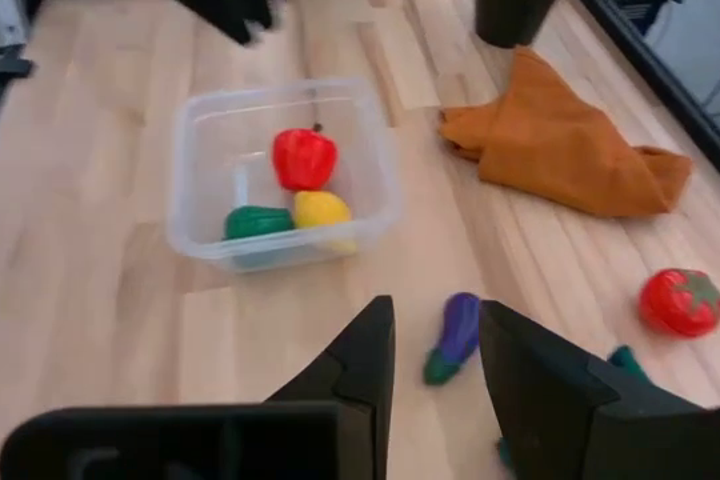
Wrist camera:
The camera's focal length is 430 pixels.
I want a half-size crop that includes the red fruit near (x=682, y=300). Which half do I discard, right or left?
left

If the arm was aimed at the red pepper near (x=306, y=148) but stopped at the red fruit near (x=682, y=300), on which side of its target did it miss, left or right?
right

